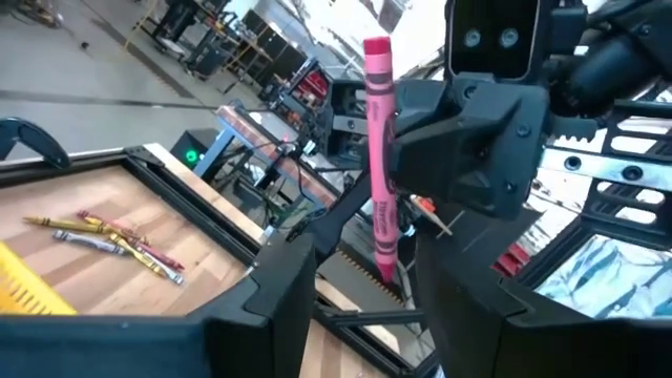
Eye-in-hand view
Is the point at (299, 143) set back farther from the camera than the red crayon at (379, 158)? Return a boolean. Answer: true
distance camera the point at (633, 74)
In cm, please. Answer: approximately 19.1 centimetres
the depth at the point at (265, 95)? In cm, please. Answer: approximately 553.1 centimetres
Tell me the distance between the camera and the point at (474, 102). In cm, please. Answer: approximately 15.4 centimetres
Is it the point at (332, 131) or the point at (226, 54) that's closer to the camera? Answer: the point at (332, 131)
